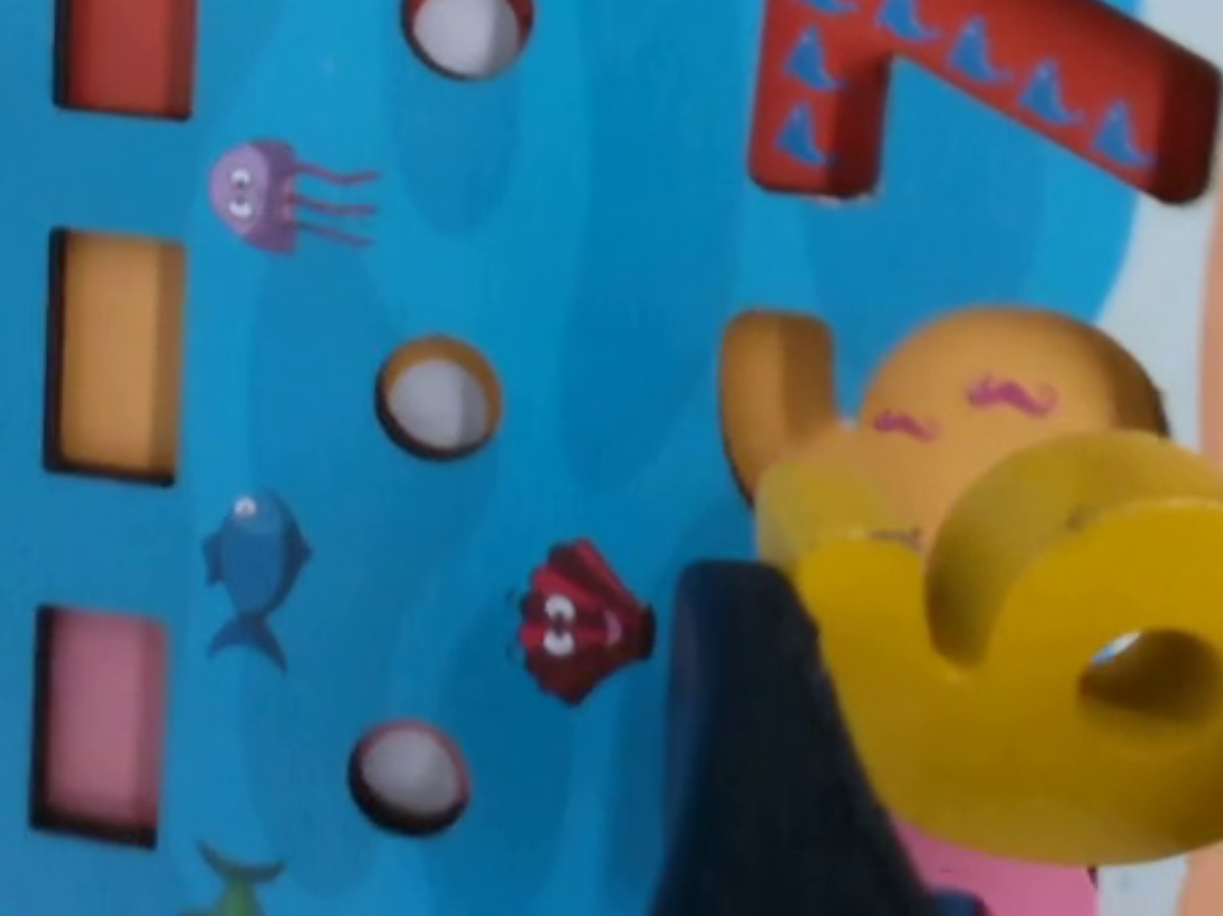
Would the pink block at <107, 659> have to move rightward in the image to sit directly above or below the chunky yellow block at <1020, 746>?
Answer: yes
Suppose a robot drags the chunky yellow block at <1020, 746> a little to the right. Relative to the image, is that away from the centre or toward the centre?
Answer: away from the centre
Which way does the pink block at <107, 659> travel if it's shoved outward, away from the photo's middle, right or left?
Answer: left
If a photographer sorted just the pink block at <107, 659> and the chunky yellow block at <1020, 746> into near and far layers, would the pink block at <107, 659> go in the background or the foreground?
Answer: the background
